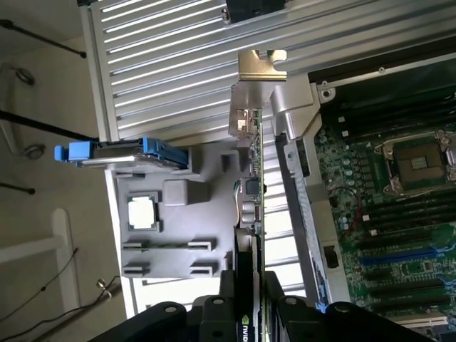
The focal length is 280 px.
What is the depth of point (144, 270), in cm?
43.6
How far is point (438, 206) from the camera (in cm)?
36.3
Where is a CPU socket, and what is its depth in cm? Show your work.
Pixel: (418, 165)
Edge pixels: (413, 135), (424, 191)
Size in pixels = sqrt((424 - 413)**2 + (191 - 135)**2) = 57 px
Physical size ~ 7.6 cm
Distance = focal length * physical size / size in pixels = 280 * 7.6 / 57 = 37.3 cm
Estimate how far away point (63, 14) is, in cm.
130.5
